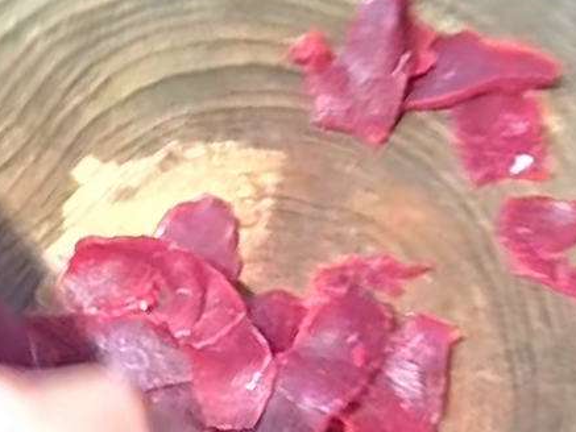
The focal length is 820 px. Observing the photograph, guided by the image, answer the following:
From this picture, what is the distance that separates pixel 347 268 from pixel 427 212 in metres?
0.039

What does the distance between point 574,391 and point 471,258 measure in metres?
0.058

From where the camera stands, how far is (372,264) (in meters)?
0.297

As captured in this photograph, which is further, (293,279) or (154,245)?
(293,279)

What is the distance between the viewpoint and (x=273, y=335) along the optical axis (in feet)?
0.925

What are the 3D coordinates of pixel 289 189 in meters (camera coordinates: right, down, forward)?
(0.000, -0.010, 0.309)

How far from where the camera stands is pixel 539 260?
0.994 feet

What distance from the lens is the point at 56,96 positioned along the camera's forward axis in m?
0.313

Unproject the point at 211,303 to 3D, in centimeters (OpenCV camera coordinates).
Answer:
(-2.5, 2.9, 27.0)

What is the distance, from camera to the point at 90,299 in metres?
0.285

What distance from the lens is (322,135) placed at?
31.5cm

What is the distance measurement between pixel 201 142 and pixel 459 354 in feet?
0.401

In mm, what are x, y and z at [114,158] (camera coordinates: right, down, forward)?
(-65, -21, 307)

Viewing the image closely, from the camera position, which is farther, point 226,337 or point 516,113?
point 516,113

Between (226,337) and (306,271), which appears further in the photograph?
(306,271)

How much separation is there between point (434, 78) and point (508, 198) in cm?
5.4

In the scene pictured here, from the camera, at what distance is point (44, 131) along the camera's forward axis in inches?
12.13

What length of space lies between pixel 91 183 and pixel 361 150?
0.102 meters

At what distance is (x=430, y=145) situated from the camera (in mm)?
317

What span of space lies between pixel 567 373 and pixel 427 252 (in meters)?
0.064

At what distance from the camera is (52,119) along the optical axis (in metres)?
0.310
